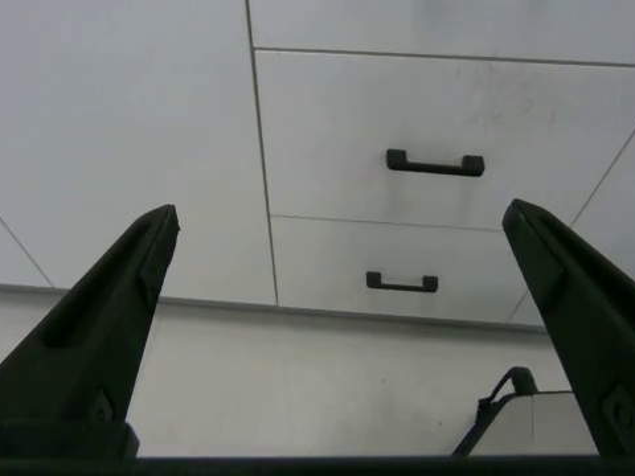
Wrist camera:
how far away is pixel <550, 115> from the camera in this shot
Give it in cm. Digits only. Answer: 39.2
From this vantage point, how far off is pixel <7, 128>? Give it in cm. Digits only. Answer: 44.6
How far is pixel <101, 169> from me, looking through this camera? Give it in cm. Digits only. Answer: 47.8
